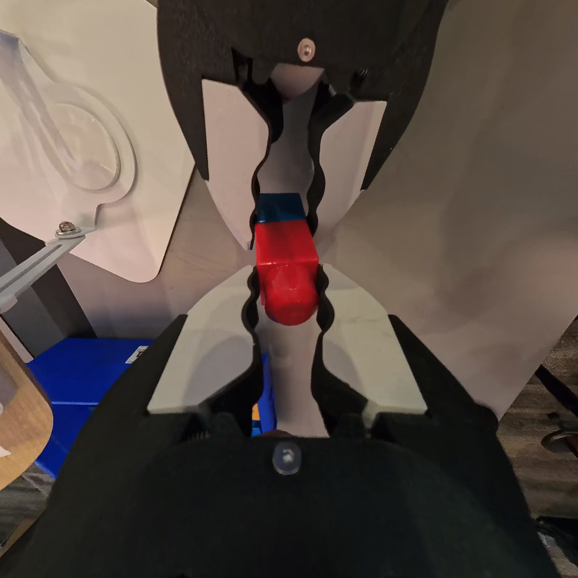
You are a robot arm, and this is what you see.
Which of the two, the surface at (470, 273) or the surface at (197, 312), is further from the camera?
(A) the surface at (470, 273)
(B) the surface at (197, 312)
A
checking depth order, the surface at (191, 420) or the surface at (431, 218) nearer the camera?
(A) the surface at (431, 218)
(B) the surface at (191, 420)
B
Please report the distance between the lens and the surface at (53, 120).
(A) 133mm
(B) 191mm
B
What's the distance to the surface at (486, 48) from the camera position?
(A) 90mm
(B) 49mm
(C) 163mm
C
What distance separates the surface at (110, 91) from the camera?
(A) 87mm
(B) 185mm
B
